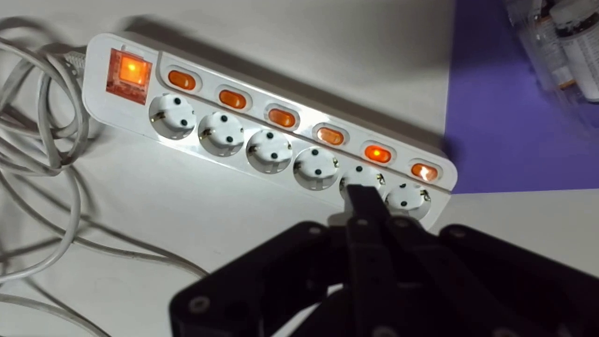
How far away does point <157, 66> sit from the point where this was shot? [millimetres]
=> 267 mm.
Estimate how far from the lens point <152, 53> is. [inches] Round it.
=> 10 in.
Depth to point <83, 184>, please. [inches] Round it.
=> 14 in.
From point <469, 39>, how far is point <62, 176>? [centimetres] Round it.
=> 40 cm.
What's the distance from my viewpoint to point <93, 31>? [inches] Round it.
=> 12 in.
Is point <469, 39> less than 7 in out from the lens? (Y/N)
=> N.
